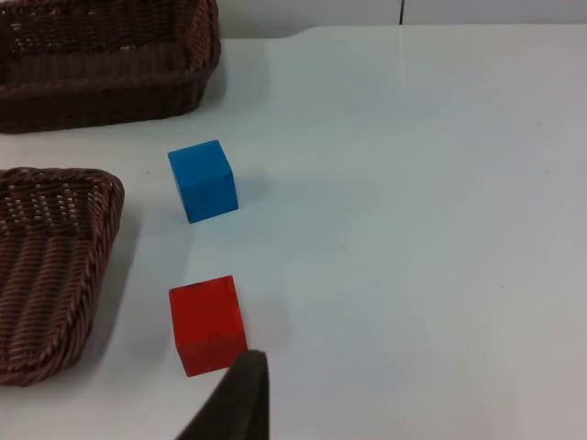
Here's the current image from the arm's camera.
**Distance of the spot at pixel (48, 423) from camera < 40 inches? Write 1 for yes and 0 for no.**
1

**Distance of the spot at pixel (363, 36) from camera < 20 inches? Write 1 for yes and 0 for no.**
0

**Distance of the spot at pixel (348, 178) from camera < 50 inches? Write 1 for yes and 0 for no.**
1

